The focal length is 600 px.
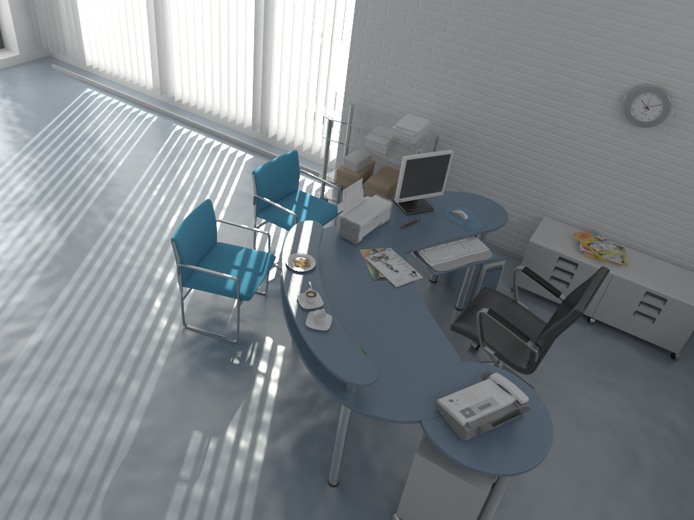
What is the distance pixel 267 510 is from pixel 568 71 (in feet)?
11.2

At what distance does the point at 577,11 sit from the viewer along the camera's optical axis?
394 cm

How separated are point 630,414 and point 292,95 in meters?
3.82

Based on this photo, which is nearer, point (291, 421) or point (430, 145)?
point (291, 421)

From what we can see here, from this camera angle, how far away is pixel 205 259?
3.95 m

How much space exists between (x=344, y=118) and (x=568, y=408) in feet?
8.89

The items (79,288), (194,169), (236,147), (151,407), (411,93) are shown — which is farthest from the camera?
(236,147)

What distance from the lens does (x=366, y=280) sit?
11.1 feet

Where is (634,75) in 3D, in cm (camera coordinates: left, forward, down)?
(-189, 395, -121)

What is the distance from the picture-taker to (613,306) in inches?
170

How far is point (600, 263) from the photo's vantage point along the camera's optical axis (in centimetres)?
428

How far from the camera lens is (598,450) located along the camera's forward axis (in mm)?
3577

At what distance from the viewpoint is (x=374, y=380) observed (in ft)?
8.60

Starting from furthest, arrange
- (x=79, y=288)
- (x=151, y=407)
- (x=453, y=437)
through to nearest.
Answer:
(x=79, y=288) > (x=151, y=407) > (x=453, y=437)

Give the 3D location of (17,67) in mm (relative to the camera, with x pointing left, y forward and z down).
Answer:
(3760, 6867, -2203)

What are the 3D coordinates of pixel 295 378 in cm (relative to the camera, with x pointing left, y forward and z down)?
(32, 374, 74)

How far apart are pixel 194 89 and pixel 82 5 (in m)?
1.57

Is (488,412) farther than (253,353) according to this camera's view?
No

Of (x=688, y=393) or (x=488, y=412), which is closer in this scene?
(x=488, y=412)

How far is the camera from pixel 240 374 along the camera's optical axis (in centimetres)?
371

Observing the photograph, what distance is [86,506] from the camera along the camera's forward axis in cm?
295

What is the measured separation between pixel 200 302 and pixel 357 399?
72.7 inches

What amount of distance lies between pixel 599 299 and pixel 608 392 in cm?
72
